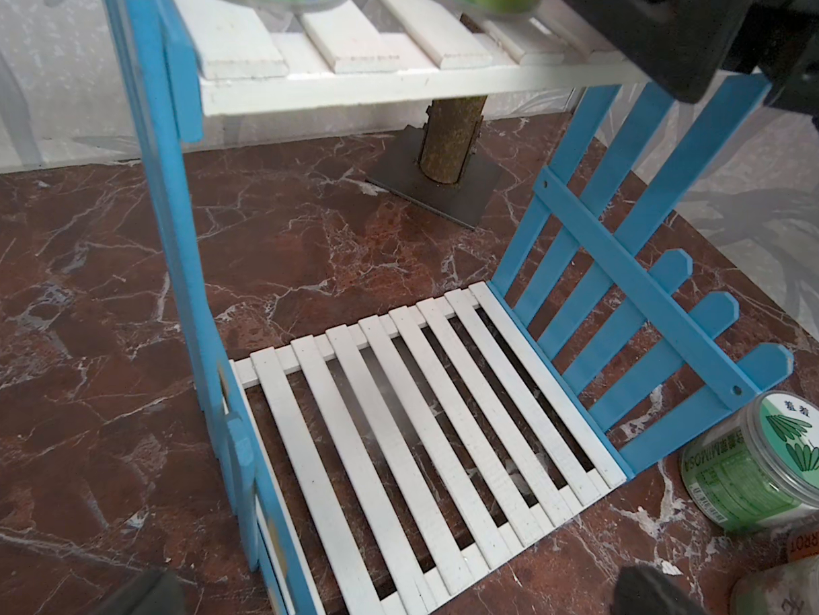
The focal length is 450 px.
(1) How deep is the green can at (772, 467) relative to the fingertips, in the gripper's pointing direction? Answer in cm. A rough figure will do. Just the number.
Solution: 19
(2) How far must I translate sideways so my jaws align with the green can at (772, 467)? Answer in cm. A rough figure will do. Just the number. Use signs: + is right.
Solution: 27
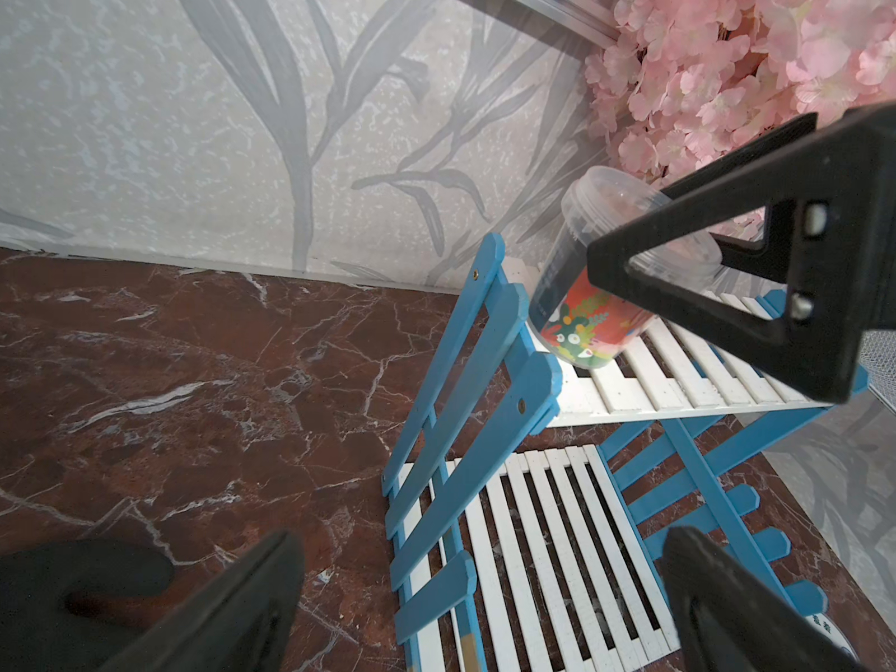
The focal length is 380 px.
(3) How deep is the black glove at (33, 575) relative to the fingertips, in the gripper's pointing direction? Answer in cm. A rough figure will do. Just the number.
Solution: 9
(4) How far must I translate sideways so my jaws align with the black glove at (33, 575)? Answer in cm. A rough figure will do. Just the number. Positive means right.
Solution: -29
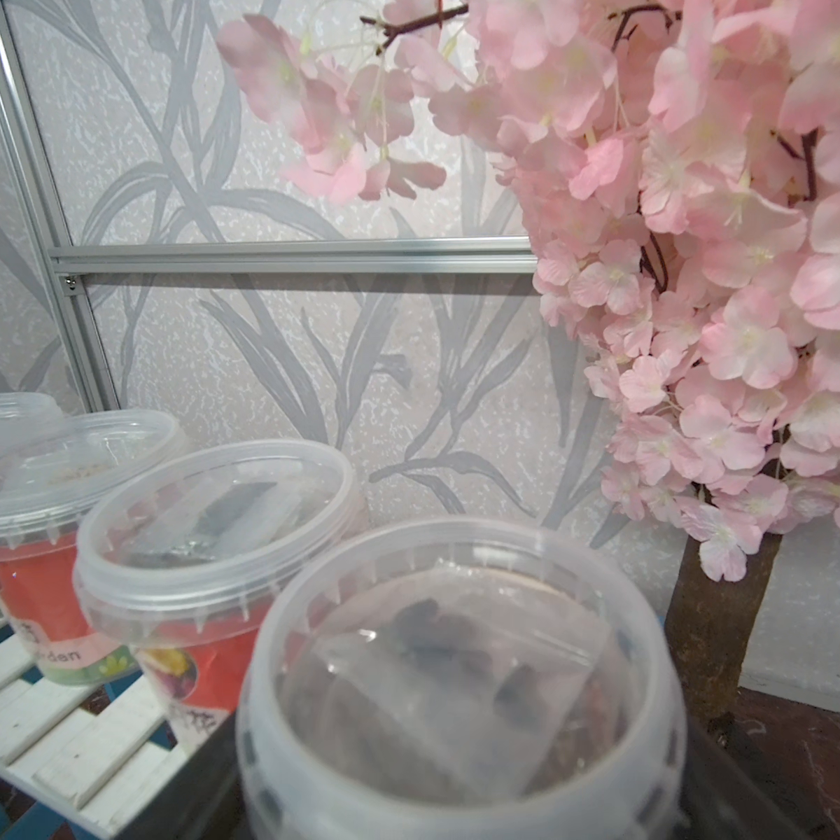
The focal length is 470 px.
(5) How deep is the lid at (10, 494) relative to the fingertips, in the gripper's pointing direction? Answer in cm. A rough figure will do. Just the number.
Solution: 5
(6) How far must I translate sideways so my jaws align with the tomato-printed tub at (197, 540)? Answer in cm. A rough figure will do. Just the number. Positive means right.
Solution: -6
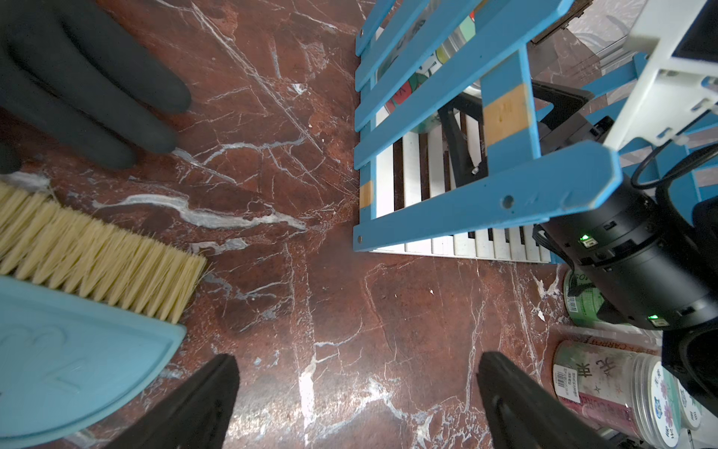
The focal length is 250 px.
(7) How deep is the dark glove relative to the fingertips, in the gripper's pointing direction? Answer in cm. A rough figure will do. Just the number.
Solution: 10
(8) How far must I translate sideways so my jaws align with the dark glove? Answer in cm. A rough figure will do. Just the number. Positive means right.
Solution: -15
